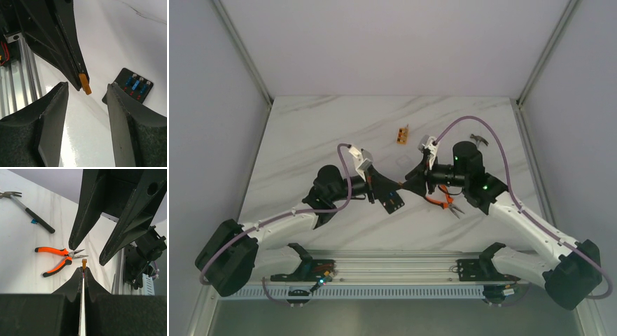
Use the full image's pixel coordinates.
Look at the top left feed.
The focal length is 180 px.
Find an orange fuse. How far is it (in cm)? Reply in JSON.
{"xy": [85, 83], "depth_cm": 16.0}
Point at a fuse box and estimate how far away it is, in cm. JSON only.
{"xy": [135, 86], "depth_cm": 33.1}
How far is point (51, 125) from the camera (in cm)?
8.6
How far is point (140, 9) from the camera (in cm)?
43.2
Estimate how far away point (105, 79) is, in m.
0.38
